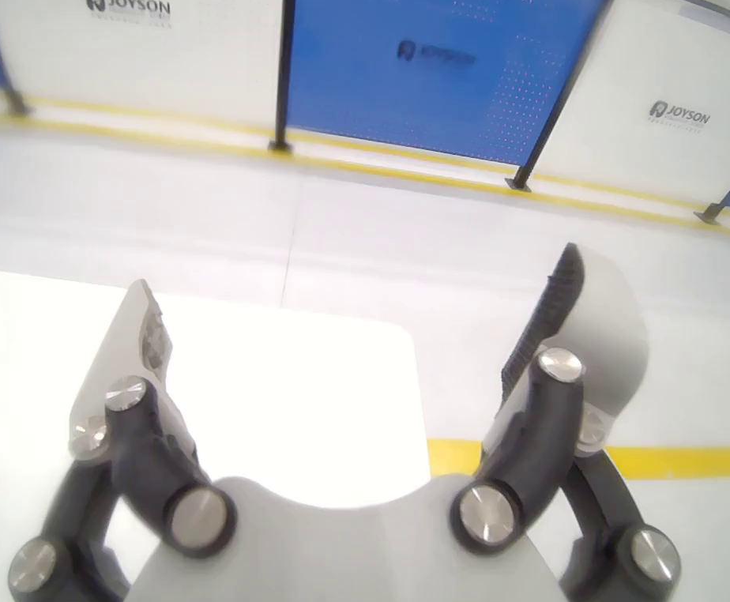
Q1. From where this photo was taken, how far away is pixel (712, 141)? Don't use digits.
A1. two hundred sixteen centimetres

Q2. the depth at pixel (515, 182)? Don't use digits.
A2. two hundred twenty-one centimetres

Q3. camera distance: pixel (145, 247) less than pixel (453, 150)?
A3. yes

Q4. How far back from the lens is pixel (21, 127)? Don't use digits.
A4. one hundred sixty-seven centimetres

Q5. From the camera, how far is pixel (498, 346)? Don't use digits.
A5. one hundred thirty-six centimetres

